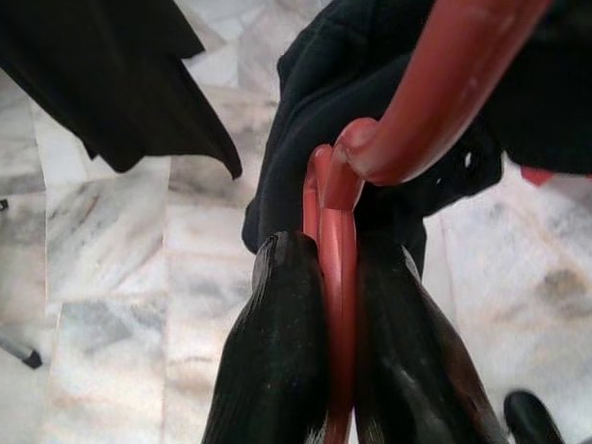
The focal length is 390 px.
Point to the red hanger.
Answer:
(331, 234)

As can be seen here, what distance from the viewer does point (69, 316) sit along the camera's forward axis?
90.7 centimetres

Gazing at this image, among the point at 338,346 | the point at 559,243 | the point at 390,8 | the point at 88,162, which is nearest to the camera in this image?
the point at 338,346

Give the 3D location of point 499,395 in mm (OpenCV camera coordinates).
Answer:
(370, 315, 700)

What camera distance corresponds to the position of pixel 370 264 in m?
0.07

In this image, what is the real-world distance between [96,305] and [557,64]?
0.99 metres

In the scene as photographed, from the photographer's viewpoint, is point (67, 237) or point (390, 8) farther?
point (67, 237)

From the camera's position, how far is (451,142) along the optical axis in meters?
0.06

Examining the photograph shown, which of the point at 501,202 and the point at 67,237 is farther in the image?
the point at 67,237

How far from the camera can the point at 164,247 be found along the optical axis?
925mm

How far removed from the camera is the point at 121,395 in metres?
0.82

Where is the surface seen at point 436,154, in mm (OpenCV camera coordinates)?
(22, -11, 61)

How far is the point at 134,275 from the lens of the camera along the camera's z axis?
2.996 ft

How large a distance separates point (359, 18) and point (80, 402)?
38.11 inches

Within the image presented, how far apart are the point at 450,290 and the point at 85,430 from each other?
0.81 m

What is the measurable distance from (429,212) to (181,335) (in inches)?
31.33

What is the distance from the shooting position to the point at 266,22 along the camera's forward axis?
1.12 metres

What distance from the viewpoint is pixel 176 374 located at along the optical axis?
0.82 metres
